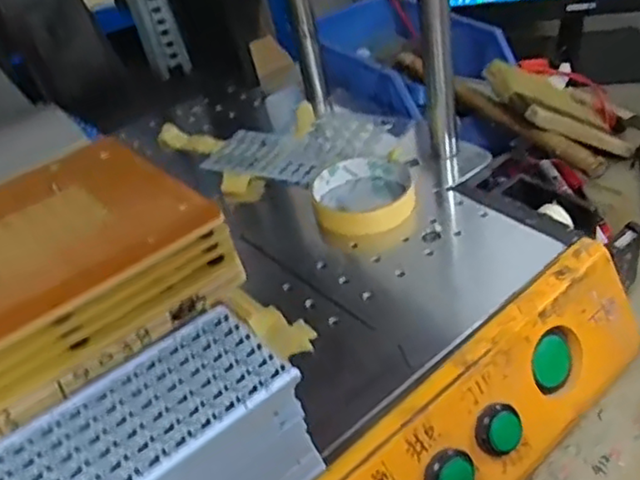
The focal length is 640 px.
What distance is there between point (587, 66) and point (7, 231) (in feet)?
2.479

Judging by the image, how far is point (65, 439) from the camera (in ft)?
0.943

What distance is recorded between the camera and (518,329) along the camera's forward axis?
0.388 m

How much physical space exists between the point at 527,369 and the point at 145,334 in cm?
23.0

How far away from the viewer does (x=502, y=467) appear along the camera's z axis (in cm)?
37.6

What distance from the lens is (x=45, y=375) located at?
14.24 inches

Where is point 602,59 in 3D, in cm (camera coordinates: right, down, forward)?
(39.2, -25.3, 84.9)

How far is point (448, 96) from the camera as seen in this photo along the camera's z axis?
533mm

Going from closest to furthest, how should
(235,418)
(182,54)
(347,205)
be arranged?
(235,418) → (347,205) → (182,54)

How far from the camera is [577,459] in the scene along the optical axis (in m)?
0.395

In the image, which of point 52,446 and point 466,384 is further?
point 466,384

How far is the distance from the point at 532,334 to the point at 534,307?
1.8 centimetres

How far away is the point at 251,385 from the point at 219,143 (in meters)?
0.384

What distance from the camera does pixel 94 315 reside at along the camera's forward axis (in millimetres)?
370

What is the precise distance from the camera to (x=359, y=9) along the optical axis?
0.834 meters

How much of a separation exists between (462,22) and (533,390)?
45.4cm

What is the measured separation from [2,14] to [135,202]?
45.3 cm

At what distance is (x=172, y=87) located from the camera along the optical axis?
2.543 ft

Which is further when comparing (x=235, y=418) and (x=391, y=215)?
(x=391, y=215)

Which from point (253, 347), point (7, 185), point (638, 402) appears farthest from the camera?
point (7, 185)

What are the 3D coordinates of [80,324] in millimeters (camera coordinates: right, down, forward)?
(-121, 46, 367)

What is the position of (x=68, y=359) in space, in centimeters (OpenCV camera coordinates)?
(-12.7, 6.5, 36.7)
